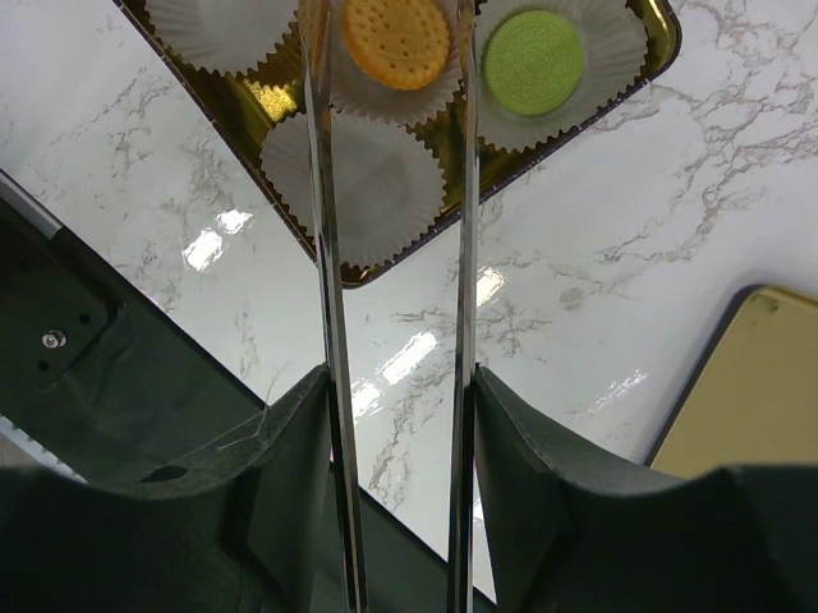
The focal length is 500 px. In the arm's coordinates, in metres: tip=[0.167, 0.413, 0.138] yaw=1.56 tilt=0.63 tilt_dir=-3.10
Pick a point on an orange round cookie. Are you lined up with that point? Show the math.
Orange round cookie: at (396, 38)
Spot straight below the gripper: (409, 291)
Gap right in the picture ≈ -0.004 m
Gap up in the picture ≈ 0.114 m
Picture right, in the arm's axes = (cos(yaw), sin(yaw)) = (cos(1.56), sin(1.56)) = (0.011, 1.000)
Picture up, in the arm's axes = (-sin(yaw), cos(yaw)) = (-1.000, 0.011)
Move = gap right × picture right + gap up × picture up = -0.004 × (0.011, 1.000) + 0.114 × (-1.000, 0.011) = (-0.114, -0.003) m
Target = tip + move = (0.167, 0.413) + (-0.114, -0.003) = (0.053, 0.410) m
Distance to move = √((-0.114)² + (-0.003)²) = 0.114 m
Lined up (within 0.02 m)? 0.114 ≥ 0.02, so no
